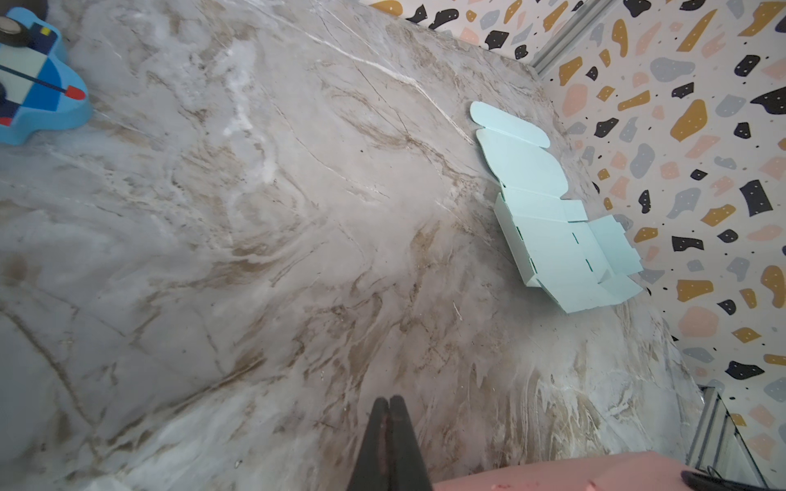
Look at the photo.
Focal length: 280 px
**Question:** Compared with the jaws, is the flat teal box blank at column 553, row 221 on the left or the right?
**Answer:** Right.

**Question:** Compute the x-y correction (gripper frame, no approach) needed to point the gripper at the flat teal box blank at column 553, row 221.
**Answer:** 0.263 m right / 0.058 m down.

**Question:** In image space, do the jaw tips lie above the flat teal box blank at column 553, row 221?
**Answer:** No.

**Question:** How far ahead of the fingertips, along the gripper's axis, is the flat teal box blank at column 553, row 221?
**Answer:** 0.343 m.

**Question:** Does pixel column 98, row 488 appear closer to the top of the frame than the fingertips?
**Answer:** No.

